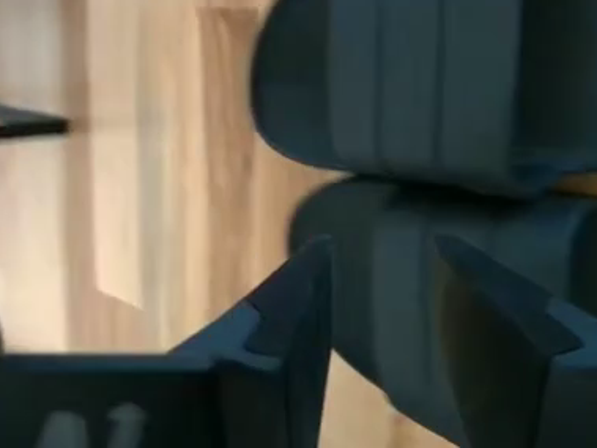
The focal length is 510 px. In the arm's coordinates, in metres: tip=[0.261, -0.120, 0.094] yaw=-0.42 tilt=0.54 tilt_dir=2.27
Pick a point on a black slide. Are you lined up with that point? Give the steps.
Black slide: at (545, 29)
Spot straight below the gripper: (459, 208)
Error right in the image ≈ 0.022 m
Error up in the image ≈ 0.056 m
Image right, in the arm's axes = (cos(yaw), sin(yaw)) = (cos(-0.42), sin(-0.42)) = (0.913, -0.408)
Image up, in the arm's axes = (-sin(yaw), cos(yaw)) = (0.408, 0.913)
Move = error right × image right + error up × image up = 0.022 × (0.913, -0.408) + 0.056 × (0.408, 0.913) = (0.043, 0.042) m
New position = tip + move = (0.261, -0.120) + (0.043, 0.042) = (0.304, -0.078) m
Distance to move = √(0.043² + 0.042²) = 0.060 m
Lined up (within 0.02 m)? 0.060 ≥ 0.02, so no
